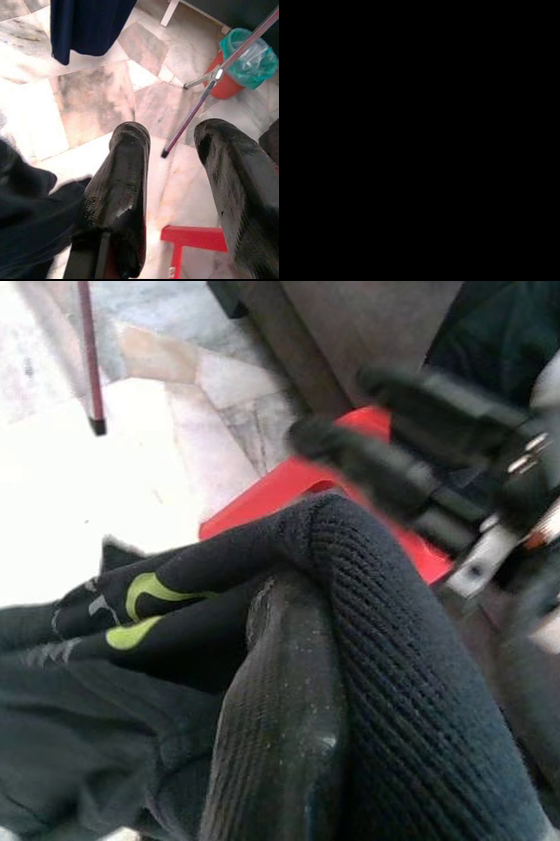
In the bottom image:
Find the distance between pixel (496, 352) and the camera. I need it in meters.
Approx. 0.438 meters
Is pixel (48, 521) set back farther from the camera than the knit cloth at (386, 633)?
Yes
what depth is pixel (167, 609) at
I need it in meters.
Approx. 0.100 meters
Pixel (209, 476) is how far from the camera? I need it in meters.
Approx. 1.009 meters
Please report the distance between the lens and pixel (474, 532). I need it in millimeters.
Approx. 137 millimeters
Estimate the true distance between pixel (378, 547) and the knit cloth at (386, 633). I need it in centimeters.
Approx. 1.4 centimeters
